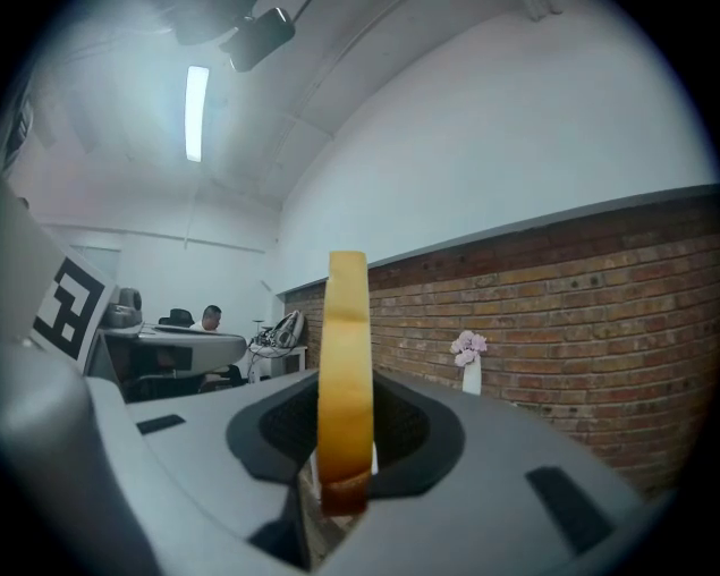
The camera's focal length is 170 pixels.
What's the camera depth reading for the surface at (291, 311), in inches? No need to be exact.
87 inches.
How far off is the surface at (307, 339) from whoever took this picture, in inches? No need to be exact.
70 inches.
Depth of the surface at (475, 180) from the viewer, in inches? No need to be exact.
21 inches.
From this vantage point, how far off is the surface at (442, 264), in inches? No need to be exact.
31 inches.
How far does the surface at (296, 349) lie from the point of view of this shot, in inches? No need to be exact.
66 inches.
